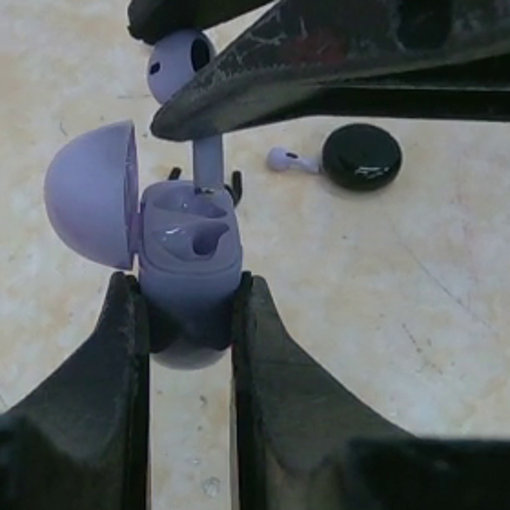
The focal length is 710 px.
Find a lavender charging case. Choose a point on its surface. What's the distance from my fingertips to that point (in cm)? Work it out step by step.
Where the fingertips would meet: pixel (199, 295), depth ≈ 14.9 cm
Lavender charging case: pixel (179, 237), depth ≈ 13.6 cm
Forward = object depth − fingertip depth = 13.6 − 14.9 = -1.3 cm
Right of the fingertips ≈ -0.4 cm
Down from the fingertips ≈ -1.3 cm
Total distance = √(forward² + right² + down²) = √((-1.3)² + (-0.4)² + (-1.3)²) = 1.9 cm
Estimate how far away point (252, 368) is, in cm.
10.4
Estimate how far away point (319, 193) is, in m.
0.442
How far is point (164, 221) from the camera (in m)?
0.139
